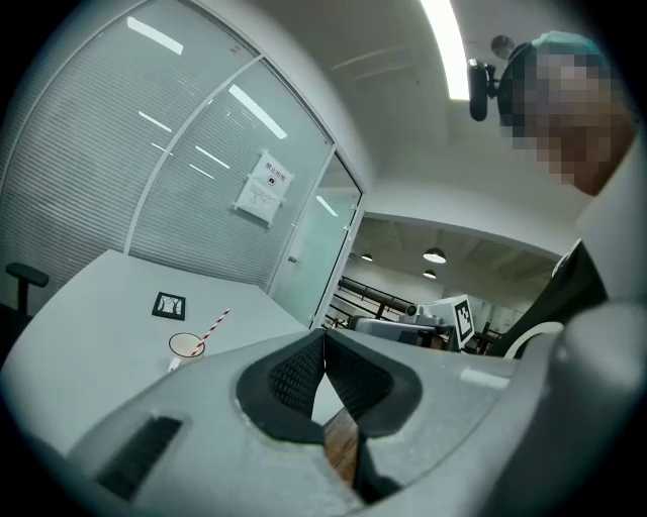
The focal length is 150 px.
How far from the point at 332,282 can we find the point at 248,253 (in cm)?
125.4

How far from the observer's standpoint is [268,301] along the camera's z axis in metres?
0.927

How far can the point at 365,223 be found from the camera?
496.1 centimetres

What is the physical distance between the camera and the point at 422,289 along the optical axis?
487.3cm

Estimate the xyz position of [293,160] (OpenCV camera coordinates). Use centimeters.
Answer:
(-25.7, -80.3, 116.4)

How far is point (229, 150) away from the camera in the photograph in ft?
2.575

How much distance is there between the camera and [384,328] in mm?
160

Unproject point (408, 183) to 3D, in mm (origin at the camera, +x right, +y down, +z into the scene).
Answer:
(1282, -1077, 2014)

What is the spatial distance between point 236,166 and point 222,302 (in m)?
0.851

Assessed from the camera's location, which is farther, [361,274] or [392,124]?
[361,274]

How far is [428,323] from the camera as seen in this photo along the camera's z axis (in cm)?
17.5

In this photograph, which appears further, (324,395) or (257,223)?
(257,223)

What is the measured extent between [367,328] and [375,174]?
8.597 ft

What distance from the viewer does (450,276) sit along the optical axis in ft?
14.458

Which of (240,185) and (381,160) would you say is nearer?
(240,185)

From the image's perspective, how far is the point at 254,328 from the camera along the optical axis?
1.831ft

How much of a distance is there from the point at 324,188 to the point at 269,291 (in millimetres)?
1217

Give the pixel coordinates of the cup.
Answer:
(186, 345)
